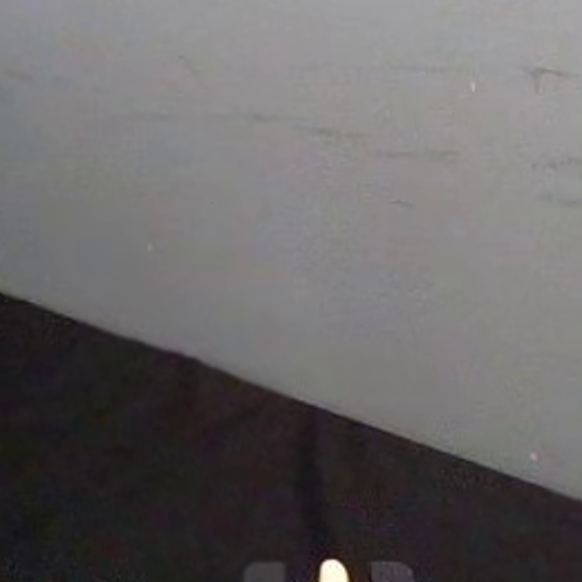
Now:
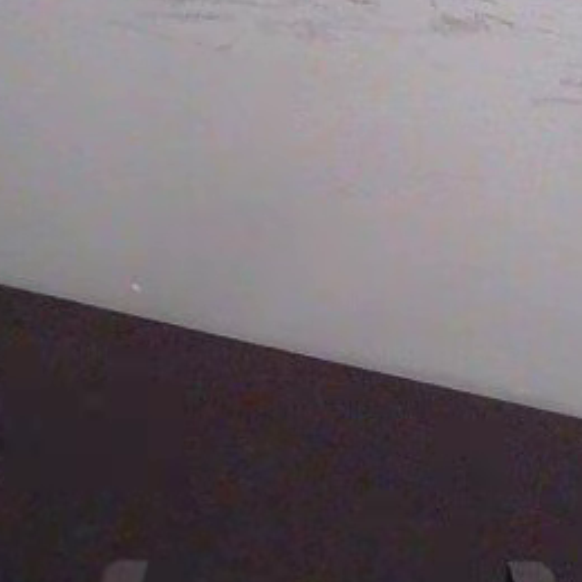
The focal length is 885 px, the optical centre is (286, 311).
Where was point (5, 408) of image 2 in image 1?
[424, 561]
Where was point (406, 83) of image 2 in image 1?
out of view
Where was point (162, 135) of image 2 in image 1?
[577, 323]
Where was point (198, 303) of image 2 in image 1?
out of view
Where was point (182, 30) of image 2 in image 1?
out of view
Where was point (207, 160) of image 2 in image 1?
out of view
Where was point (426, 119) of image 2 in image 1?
out of view
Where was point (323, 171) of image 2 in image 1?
out of view
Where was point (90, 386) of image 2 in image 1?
[498, 549]
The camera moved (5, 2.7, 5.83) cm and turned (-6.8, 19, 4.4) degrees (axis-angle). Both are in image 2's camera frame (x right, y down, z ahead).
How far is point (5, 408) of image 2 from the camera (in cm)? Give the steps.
Same point in image 1: (424, 561)
Lens distortion: small
Without the rotation = (424, 561) rotated by (6.8, -19, -4.4) degrees = (142, 450)
Parallax in x = 142 - 5 = 137 px
Pixels from centre = 142 - 286 = -144 px
Depth = (focal length · move right - pixels from centre · move ahead) / parallax = (885 · 5 - (-144) · 5.83) / 137 = (4425 - (-839.52)) / 137 = 5264.52 / 137 = 38.4 cm
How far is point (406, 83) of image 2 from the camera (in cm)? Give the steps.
Same point in image 1: out of view, so can't triangulate
Depth ≈ 36.0 cm
